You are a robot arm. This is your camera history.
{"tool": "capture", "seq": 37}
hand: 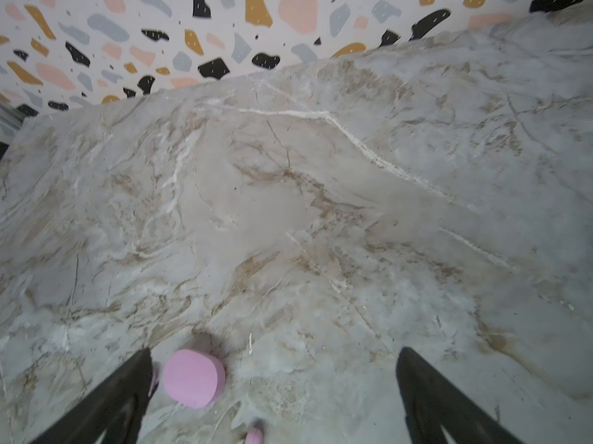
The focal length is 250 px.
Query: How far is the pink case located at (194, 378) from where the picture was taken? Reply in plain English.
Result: The pink case located at (194, 378) appears at a camera distance of 0.225 m.
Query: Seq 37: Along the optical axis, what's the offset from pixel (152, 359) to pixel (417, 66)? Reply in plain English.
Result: The extra depth of pixel (417, 66) over pixel (152, 359) is 0.091 m.
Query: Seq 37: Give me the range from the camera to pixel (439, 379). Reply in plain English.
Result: The distance between the lens and pixel (439, 379) is 0.079 m.
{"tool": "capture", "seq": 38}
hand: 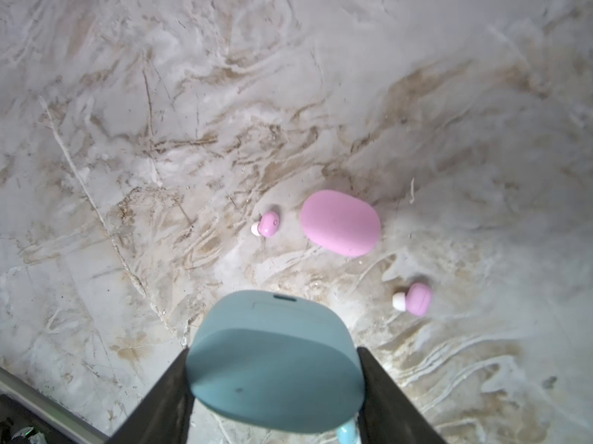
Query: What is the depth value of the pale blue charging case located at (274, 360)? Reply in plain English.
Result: From where the picture was taken, the pale blue charging case located at (274, 360) is about 0.078 m away.
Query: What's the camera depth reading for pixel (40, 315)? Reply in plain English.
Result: Looking through the camera, pixel (40, 315) is about 0.302 m away.
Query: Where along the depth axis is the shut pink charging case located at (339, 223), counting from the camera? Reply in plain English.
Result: From the viewpoint of this photo, the shut pink charging case located at (339, 223) is 0.187 m away.
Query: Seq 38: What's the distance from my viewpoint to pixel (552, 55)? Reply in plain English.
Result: Seen from the camera, pixel (552, 55) lies at a depth of 0.180 m.
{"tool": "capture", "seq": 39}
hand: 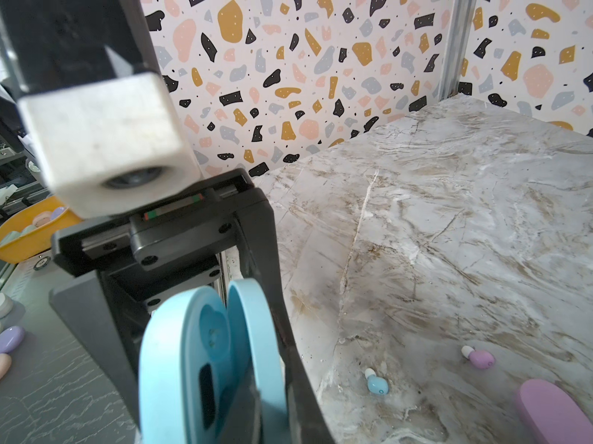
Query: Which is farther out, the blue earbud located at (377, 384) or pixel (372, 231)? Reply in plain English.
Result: Given the blue earbud located at (377, 384) and pixel (372, 231), the farther one from the lens is pixel (372, 231).
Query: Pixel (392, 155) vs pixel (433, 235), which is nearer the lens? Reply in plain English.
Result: Between pixel (392, 155) and pixel (433, 235), the lens is nearest to pixel (433, 235).
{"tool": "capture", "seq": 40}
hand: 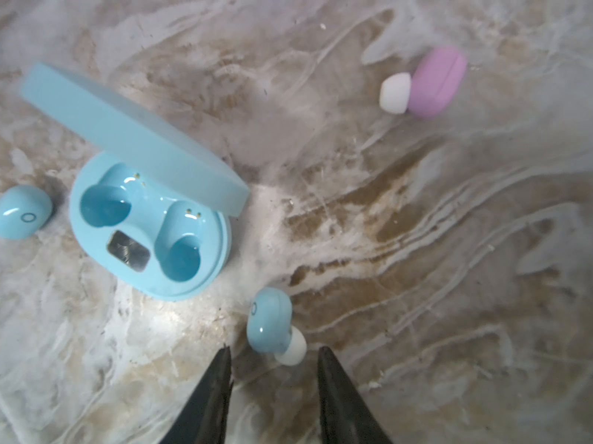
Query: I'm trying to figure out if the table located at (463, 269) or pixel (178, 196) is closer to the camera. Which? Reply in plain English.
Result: Of pixel (178, 196) and the table located at (463, 269), the one nearer the lens is pixel (178, 196).
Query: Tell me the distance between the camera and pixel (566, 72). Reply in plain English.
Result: Pixel (566, 72) lies at roughly 0.099 m from the camera.
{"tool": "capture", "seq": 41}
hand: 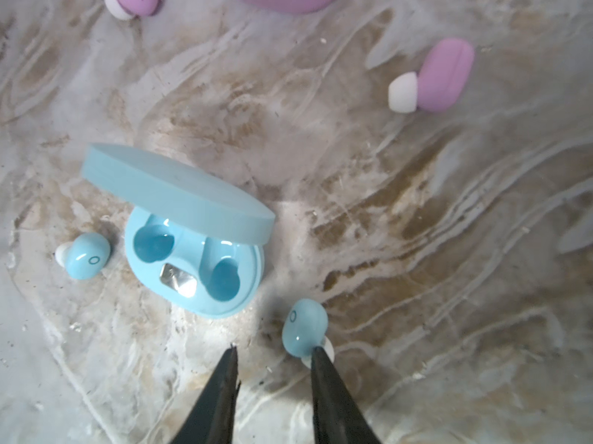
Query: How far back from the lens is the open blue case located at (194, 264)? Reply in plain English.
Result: In camera coordinates, the open blue case located at (194, 264) has a depth of 0.093 m.
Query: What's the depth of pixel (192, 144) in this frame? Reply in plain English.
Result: The z-distance from the camera to pixel (192, 144) is 0.109 m.
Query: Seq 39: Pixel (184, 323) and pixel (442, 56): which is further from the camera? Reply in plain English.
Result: From the camera's viewpoint, the farther of pixel (184, 323) and pixel (442, 56) is pixel (442, 56).
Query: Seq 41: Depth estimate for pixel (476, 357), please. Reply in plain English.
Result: The range from the camera to pixel (476, 357) is 0.103 m.
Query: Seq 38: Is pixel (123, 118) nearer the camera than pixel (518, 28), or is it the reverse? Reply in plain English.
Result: Of pixel (123, 118) and pixel (518, 28), the camera is closer to pixel (518, 28).
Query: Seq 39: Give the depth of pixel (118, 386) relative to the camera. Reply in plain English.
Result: The scene depth at pixel (118, 386) is 0.094 m.
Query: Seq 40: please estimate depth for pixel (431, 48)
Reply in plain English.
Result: The camera is separated from pixel (431, 48) by 0.098 m.
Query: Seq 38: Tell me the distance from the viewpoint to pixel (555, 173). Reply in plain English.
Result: Pixel (555, 173) is at a depth of 0.180 m.
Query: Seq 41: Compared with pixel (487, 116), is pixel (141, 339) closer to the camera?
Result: No.
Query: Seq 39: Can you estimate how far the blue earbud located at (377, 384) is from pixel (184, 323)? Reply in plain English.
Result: The segment joining pixel (184, 323) and the blue earbud located at (377, 384) has a length of 0.280 m.
